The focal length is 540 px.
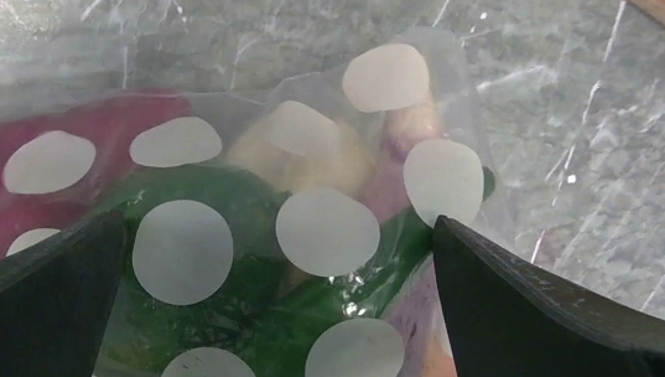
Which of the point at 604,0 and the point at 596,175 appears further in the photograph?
the point at 596,175

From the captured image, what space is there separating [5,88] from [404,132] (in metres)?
0.156

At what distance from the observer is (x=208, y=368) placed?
0.147m

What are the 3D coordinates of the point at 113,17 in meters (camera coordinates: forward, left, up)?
(0.210, 0.090, 0.070)

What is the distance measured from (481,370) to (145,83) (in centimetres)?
17.5

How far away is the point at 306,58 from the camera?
252mm

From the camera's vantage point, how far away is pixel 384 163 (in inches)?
6.28

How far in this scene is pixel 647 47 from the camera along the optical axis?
1.160ft

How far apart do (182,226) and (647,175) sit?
353 millimetres

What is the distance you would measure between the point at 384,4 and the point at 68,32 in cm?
14.7

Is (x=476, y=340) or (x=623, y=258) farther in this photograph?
(x=623, y=258)

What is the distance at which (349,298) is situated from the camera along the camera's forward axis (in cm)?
14.9

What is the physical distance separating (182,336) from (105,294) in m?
0.025

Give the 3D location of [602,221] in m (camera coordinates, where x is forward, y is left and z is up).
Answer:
(0.374, -0.182, -0.022)

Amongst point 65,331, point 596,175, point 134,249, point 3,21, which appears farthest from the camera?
point 596,175

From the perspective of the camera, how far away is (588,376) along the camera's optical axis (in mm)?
73

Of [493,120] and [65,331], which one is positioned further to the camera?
[493,120]

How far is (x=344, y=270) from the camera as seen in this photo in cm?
14.8

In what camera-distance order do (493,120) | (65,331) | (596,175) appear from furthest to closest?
1. (596,175)
2. (493,120)
3. (65,331)

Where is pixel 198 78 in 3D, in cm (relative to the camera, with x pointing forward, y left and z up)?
(23.2, 5.9, 4.9)

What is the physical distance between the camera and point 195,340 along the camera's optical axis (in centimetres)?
14.6

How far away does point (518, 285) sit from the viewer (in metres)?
0.097

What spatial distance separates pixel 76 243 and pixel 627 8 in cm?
35.1
